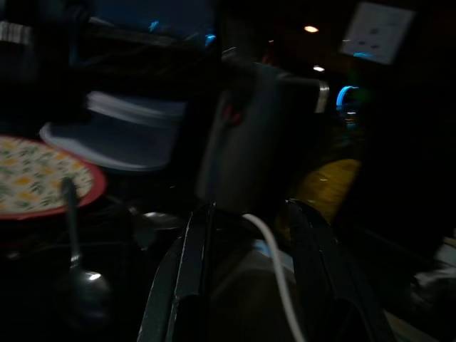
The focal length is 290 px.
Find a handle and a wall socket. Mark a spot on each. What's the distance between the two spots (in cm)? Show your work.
Handle: pixel (72, 222), depth ≈ 25.5 cm
Wall socket: pixel (375, 33), depth ≈ 46.2 cm
Offset across the image ≈ 46.2 cm
Depth offset = 46.2 - 25.5 = 20.7 cm
Straight-line distance = √(offset across the image² + depth offset²) = √(46.2² + 20.7²) = 50.6 cm
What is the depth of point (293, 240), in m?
0.10
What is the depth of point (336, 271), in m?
0.07
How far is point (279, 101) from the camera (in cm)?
41.7
